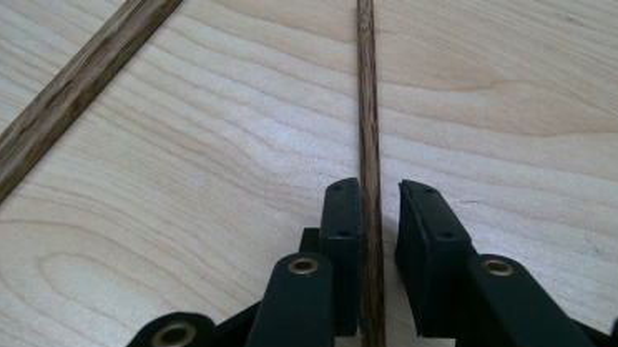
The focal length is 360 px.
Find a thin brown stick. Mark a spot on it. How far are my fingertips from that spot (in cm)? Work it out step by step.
Where the fingertips would meet: at (378, 220), depth ≈ 11.2 cm
Thin brown stick: at (63, 100), depth ≈ 12.1 cm
Forward = object depth − fingertip depth = 12.1 − 11.2 = 0.9 cm
Right of the fingertips ≈ -10.6 cm
Down from the fingertips ≈ -4.0 cm
Total distance = √(forward² + right² + down²) = √(0.9² + (-10.6)² + (-4.0)²) = 11.4 cm
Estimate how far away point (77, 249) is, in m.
0.108
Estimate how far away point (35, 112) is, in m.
0.119
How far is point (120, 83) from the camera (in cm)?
13.0
